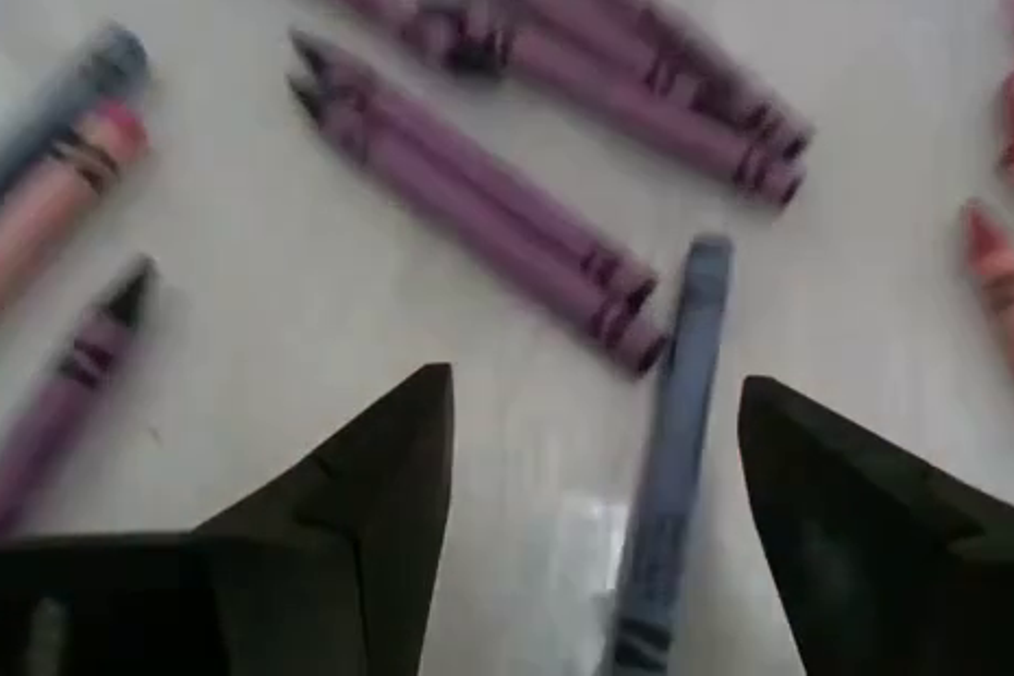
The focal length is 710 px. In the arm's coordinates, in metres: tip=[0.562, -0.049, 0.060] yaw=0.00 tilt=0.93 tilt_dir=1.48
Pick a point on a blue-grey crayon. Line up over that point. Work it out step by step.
Blue-grey crayon: pixel (666, 445)
Where the gripper would land: (573, 448)
Gap right in the image ≈ 0.015 m
Gap up in the image ≈ -0.002 m
Image right, in the arm's axes = (cos(yaw), sin(yaw)) = (cos(0.00), sin(0.00)) = (1.000, 0.000)
Image up, in the arm's axes = (-sin(yaw), cos(yaw)) = (0.000, 1.000)
Move = gap right × image right + gap up × image up = 0.015 × (1.000, 0.000) + (-0.002) × (0.000, 1.000) = (0.015, -0.002) m
Target = tip + move = (0.562, -0.049) + (0.015, -0.002) = (0.577, -0.051) m
Distance to move = √(0.015² + (-0.002)²) = 0.015 m
Already lined up (within 0.02 m)? 0.015 < 0.02, so yes
